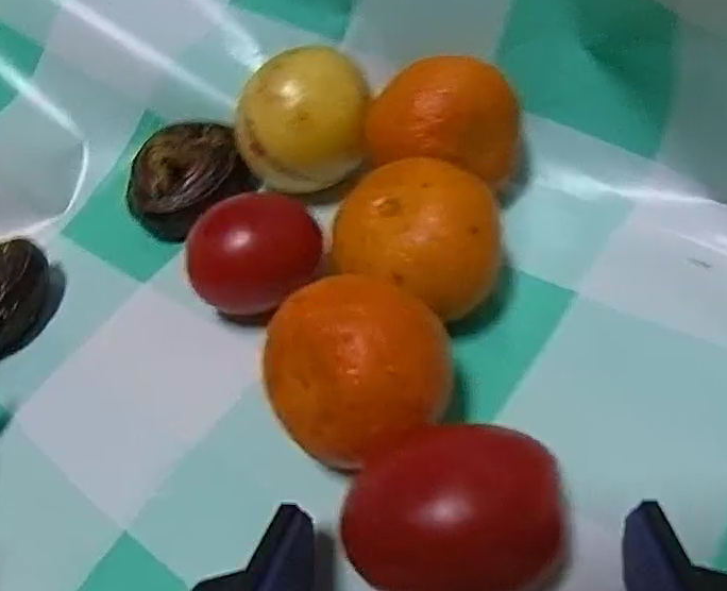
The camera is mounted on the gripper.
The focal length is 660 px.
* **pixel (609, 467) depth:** 12.6 centimeters.
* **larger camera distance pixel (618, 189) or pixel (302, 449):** Pixel (618, 189).
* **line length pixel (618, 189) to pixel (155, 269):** 14.0 centimeters.
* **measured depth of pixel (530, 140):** 19.0 centimeters.
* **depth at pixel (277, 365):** 12.6 centimeters.
